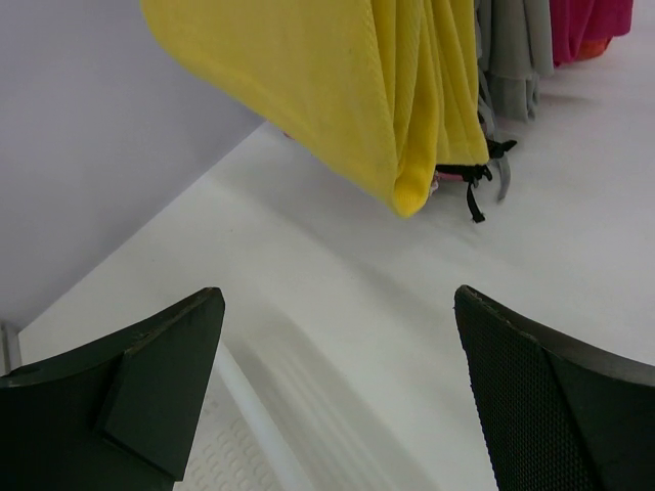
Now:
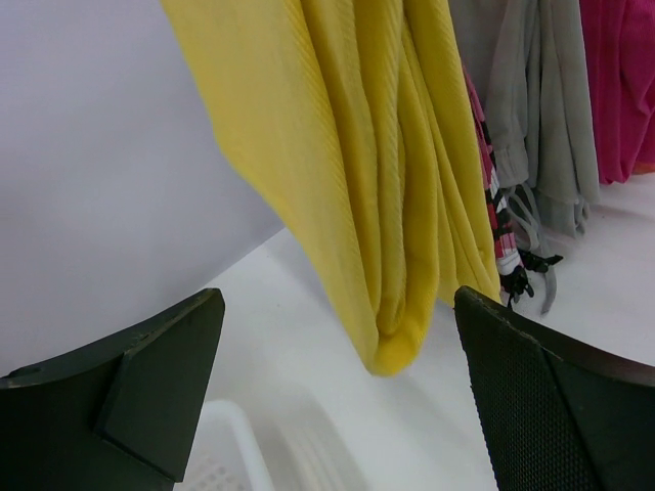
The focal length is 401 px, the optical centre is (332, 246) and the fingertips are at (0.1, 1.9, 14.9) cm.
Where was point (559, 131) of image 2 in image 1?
[514, 1]
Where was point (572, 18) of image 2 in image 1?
out of view
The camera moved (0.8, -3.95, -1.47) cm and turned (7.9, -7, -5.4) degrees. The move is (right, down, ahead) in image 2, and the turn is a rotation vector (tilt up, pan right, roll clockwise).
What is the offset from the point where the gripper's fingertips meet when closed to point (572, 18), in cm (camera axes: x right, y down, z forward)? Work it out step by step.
Match in image 1: out of view, so can't triangulate
Depth ≈ 25.1 cm
Right of the camera ≈ 15.2 cm
Down from the camera ≈ -14.4 cm
Offset = (right, down, depth) - fingertips = (15.2, -14.4, 25.1) - (0.1, 1.9, 14.9) = (15.1, -16.3, 10.2) cm
Between the fingers? no
